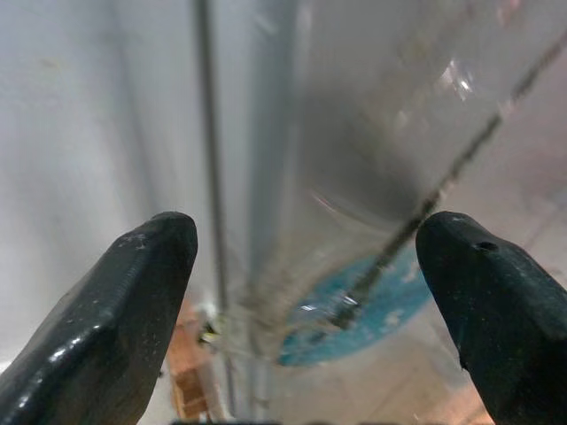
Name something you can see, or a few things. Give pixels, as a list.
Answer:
- blue sticker [381,309]

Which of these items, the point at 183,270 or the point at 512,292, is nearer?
the point at 512,292

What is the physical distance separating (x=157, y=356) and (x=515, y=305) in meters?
0.07

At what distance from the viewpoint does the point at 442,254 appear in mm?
88

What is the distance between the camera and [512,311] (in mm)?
63

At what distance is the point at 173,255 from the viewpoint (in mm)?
81

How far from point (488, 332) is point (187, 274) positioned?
0.234 ft

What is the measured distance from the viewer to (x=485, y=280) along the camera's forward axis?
0.231 ft

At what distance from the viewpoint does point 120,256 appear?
0.07 m

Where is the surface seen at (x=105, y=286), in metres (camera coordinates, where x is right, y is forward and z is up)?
(-0.031, 0.062, -0.013)

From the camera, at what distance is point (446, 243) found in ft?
0.28

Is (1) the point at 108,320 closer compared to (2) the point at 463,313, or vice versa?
(1) the point at 108,320

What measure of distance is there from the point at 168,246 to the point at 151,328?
0.057ft

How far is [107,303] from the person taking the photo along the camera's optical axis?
5.9 cm

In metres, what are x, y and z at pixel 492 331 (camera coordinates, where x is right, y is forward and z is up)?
(0.040, 0.068, -0.023)

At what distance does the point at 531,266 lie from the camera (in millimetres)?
68
